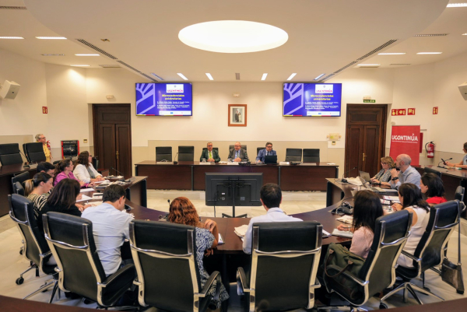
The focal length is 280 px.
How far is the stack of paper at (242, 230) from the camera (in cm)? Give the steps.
Edges: (234, 228), (247, 228)
True size ≈ 11.7 cm
Size in the image = 247 − 234 = 13 px
Distance = focal length × true size / size in the image = 280 × 11.7 / 13 = 252.0 cm
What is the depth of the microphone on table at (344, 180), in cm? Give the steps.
Edges: (354, 166), (344, 182)
True size ≈ 30.0 cm
Size in the image = √((354 − 344)² + (182 − 166)²) = 19 px
Distance = focal length × true size / size in the image = 280 × 30.0 / 19 = 442.1 cm
